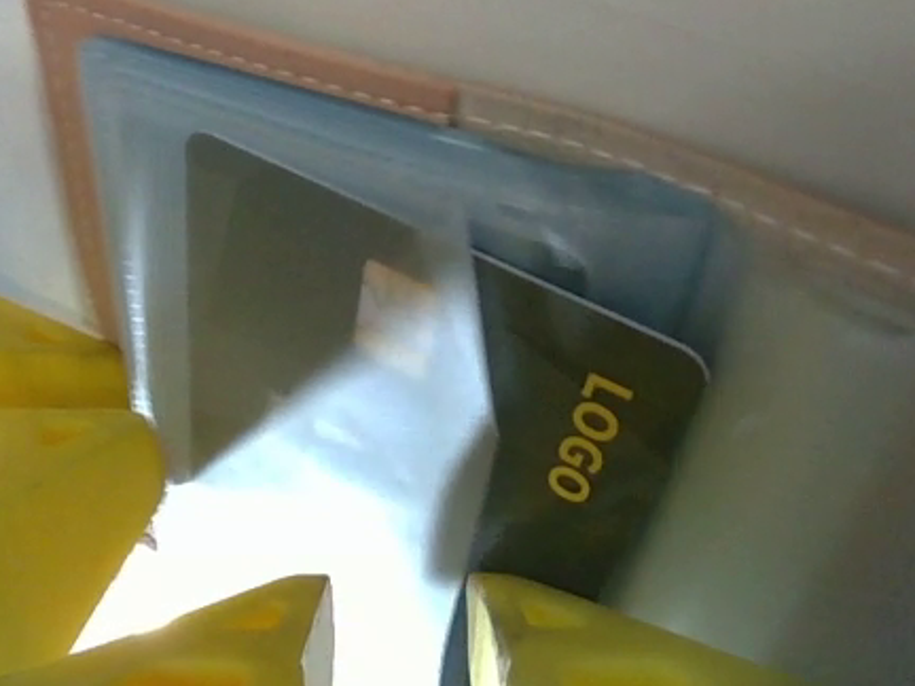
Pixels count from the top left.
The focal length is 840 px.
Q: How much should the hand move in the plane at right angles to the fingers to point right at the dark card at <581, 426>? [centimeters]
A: right by 1.7, up by 2.7
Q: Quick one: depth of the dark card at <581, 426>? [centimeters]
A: 8.0
